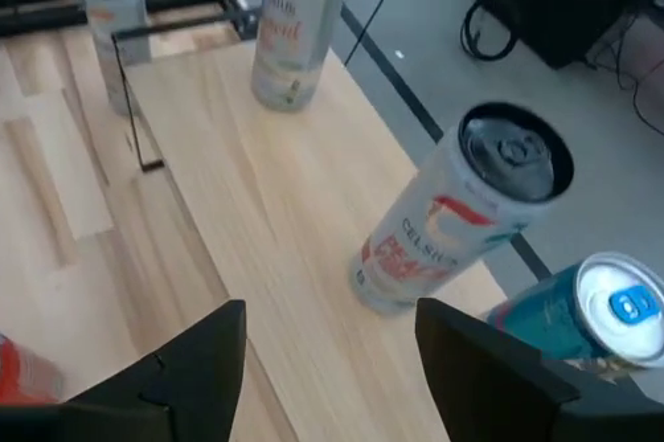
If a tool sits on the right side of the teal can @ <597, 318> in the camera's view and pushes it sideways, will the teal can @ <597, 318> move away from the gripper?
no
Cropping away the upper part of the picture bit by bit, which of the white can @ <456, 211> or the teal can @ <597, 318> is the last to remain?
the teal can
